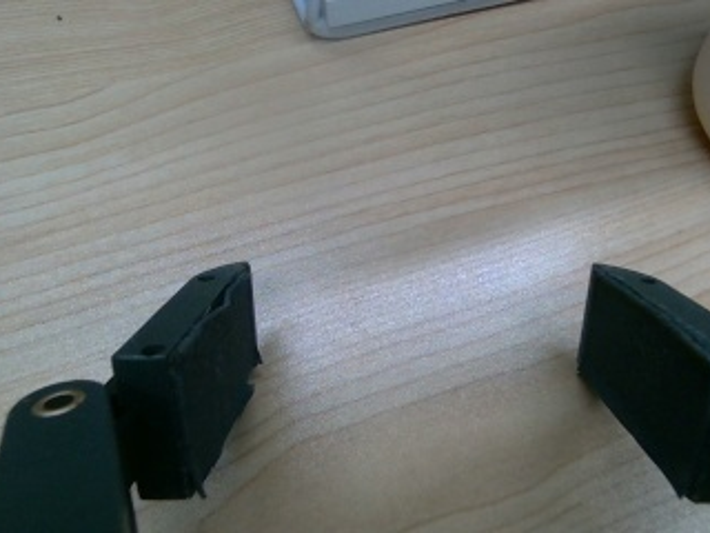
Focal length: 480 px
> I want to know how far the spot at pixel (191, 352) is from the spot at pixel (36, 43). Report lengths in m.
0.152m.
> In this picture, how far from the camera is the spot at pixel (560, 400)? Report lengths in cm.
10.0cm.
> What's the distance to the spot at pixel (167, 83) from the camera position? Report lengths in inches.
5.9in.
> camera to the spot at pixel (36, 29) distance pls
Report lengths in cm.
16.4cm.
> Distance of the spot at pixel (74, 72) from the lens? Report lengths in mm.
153mm.
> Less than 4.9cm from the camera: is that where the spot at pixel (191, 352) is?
No.
